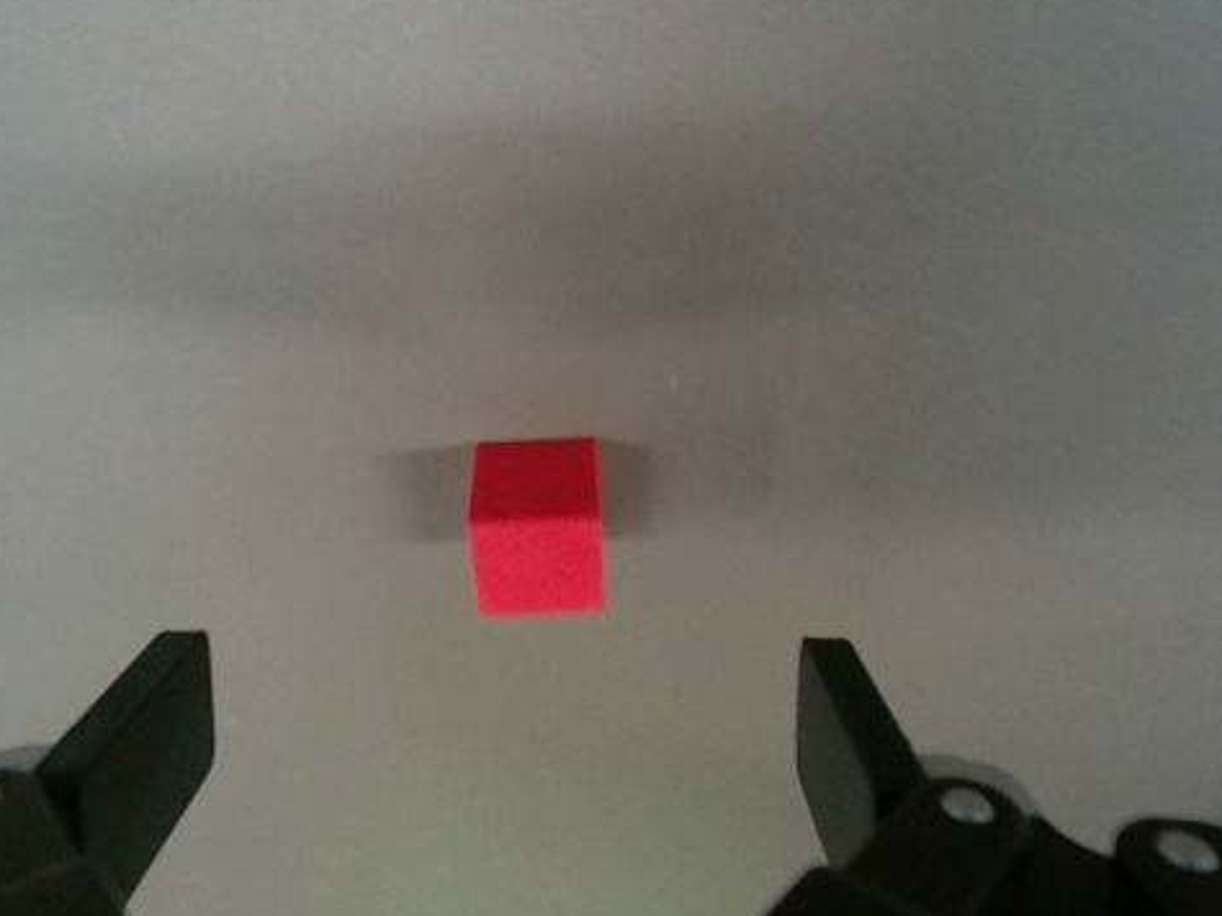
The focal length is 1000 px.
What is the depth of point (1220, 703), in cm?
34.1
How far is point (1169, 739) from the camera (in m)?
0.351
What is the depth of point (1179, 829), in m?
0.098
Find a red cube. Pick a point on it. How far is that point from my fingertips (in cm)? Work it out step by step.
Where the fingertips would meet: at (506, 699), depth ≈ 16.4 cm
Red cube: at (536, 490), depth ≈ 26.7 cm
Forward = object depth - fingertip depth = 26.7 - 16.4 = 10.3 cm
Right of the fingertips ≈ 0.2 cm
Down from the fingertips ≈ -1.7 cm
Straight-line distance = √(forward² + right² + down²) = √(10.3² + 0.2² + (-1.7)²) = 10.4 cm
